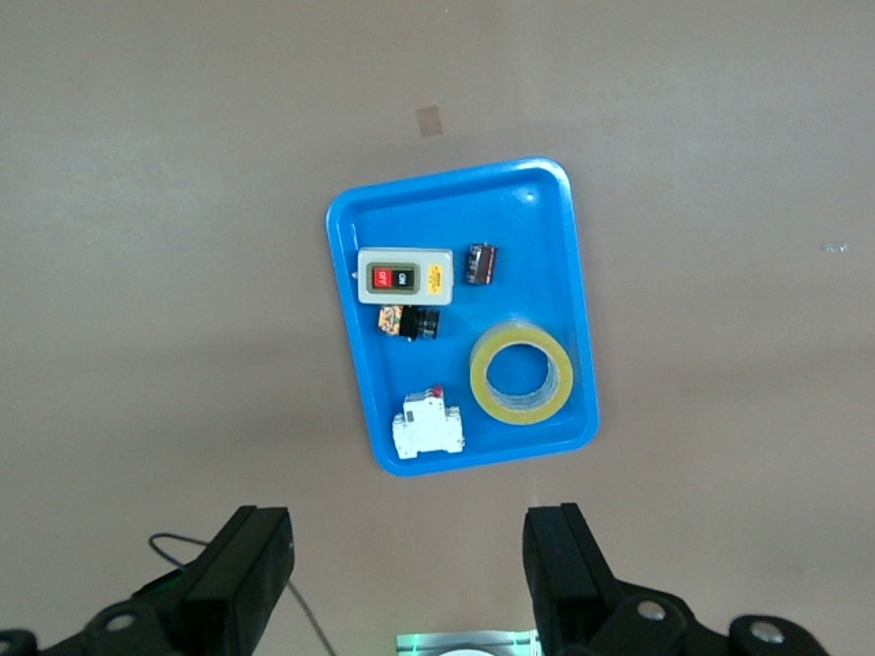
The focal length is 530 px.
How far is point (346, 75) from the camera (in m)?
0.561
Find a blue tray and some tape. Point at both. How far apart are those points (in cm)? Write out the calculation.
Blue tray: pixel (512, 205), depth ~ 58.7 cm
Tape: pixel (536, 406), depth ~ 59.3 cm
Offset in the image plane ~ 22.5 cm
Depth offset = 59.3 - 58.7 = 0.6 cm
Total distance = sqrt(offset in the image plane**2 + depth offset**2) = sqrt(22.5**2 + 0.6**2) = 22.5 cm
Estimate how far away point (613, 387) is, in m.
0.628
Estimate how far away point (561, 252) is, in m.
0.578
